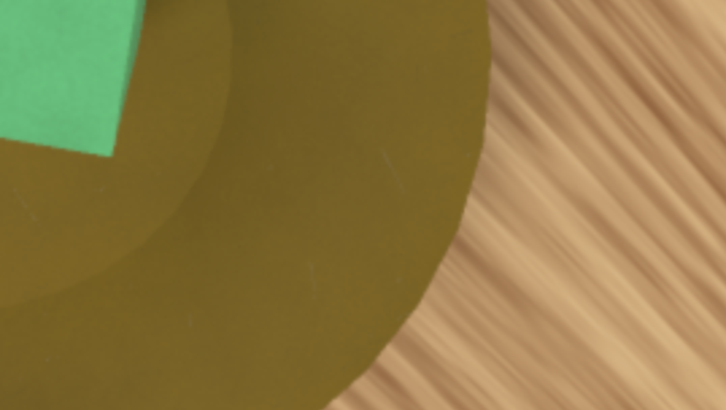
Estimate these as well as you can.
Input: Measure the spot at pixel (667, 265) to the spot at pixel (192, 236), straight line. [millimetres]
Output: I'd say 75 mm.
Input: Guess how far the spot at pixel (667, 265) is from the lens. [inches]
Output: Looks like 10.6 in.
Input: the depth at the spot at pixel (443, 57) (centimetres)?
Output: Its depth is about 23.3 cm.
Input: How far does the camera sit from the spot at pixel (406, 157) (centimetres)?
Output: Roughly 24.3 cm from the viewpoint.
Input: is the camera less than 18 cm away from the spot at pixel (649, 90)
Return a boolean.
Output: False
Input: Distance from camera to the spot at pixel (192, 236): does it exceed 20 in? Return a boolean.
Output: False
